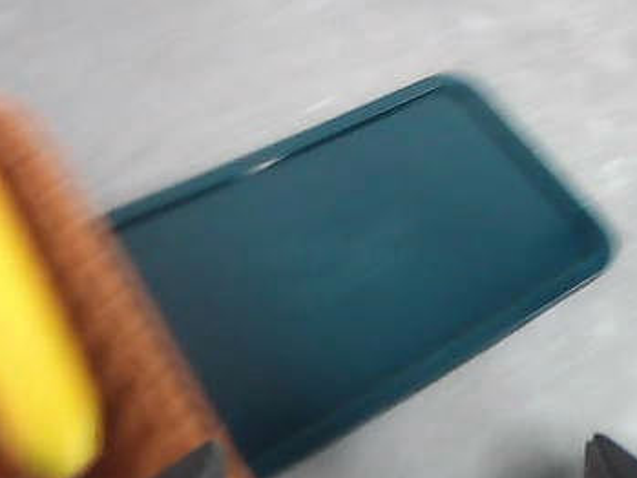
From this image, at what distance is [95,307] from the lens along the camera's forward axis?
36.0cm

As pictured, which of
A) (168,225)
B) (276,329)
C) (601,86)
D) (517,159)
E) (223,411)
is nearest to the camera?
(223,411)

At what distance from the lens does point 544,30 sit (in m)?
0.561

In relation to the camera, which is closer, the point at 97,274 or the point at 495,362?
the point at 97,274

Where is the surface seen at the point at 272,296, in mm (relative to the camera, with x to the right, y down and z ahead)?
(-23, 30, 427)

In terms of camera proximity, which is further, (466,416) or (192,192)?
(192,192)

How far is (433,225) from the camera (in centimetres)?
46.0

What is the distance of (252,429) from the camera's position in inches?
15.26

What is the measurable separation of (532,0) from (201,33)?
0.752 feet

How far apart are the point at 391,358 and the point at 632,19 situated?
1.076ft

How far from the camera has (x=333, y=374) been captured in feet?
1.333

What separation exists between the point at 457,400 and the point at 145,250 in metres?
0.176

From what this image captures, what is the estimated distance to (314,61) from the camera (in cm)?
52.4

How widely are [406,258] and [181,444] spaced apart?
171mm

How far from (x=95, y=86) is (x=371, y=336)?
219 millimetres

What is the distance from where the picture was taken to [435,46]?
541mm

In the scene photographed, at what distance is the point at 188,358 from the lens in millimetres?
404

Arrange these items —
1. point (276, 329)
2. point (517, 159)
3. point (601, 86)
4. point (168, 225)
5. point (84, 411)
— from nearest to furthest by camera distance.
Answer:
1. point (84, 411)
2. point (276, 329)
3. point (168, 225)
4. point (517, 159)
5. point (601, 86)

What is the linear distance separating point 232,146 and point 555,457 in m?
0.245

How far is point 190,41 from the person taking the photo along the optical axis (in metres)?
0.522

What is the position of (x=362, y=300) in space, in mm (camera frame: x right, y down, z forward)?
(23, 32, 430)

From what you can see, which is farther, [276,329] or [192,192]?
[192,192]

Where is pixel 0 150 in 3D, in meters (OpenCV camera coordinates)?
(-0.142, -0.040, 0.396)
